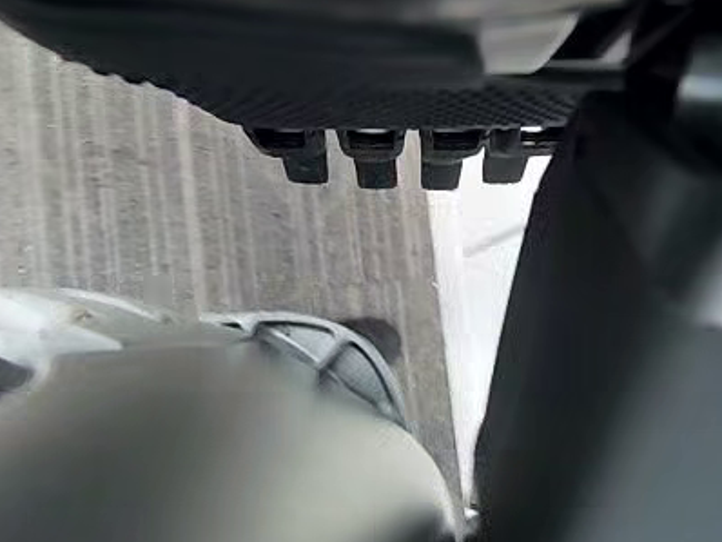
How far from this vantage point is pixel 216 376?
10.9 centimetres

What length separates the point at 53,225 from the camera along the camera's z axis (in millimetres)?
606

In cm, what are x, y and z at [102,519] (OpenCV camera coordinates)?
(-3.0, 2.9, 6.5)

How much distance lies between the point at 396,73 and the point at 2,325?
0.15 m

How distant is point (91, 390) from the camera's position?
0.10m

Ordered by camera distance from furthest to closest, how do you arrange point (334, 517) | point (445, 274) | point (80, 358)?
point (445, 274)
point (80, 358)
point (334, 517)

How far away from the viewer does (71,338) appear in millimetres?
151

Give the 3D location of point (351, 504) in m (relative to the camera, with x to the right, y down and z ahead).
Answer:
(-0.001, 0.035, 0.081)

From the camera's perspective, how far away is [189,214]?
624mm

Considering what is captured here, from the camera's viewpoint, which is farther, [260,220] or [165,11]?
[260,220]

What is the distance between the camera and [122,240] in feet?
2.01

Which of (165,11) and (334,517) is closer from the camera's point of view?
(165,11)

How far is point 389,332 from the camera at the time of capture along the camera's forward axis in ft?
2.10

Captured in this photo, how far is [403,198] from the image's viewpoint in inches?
25.77

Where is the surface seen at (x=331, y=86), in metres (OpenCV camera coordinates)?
(-0.003, -0.022, 0.065)

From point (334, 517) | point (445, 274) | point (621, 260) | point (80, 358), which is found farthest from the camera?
point (445, 274)

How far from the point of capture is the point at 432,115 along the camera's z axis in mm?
72

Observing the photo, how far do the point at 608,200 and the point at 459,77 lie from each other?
22mm

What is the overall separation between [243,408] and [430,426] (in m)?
0.57

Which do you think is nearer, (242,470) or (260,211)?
(242,470)

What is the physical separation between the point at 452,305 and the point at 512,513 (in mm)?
554

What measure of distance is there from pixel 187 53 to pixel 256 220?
0.58 metres

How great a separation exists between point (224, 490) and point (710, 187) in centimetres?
7.0
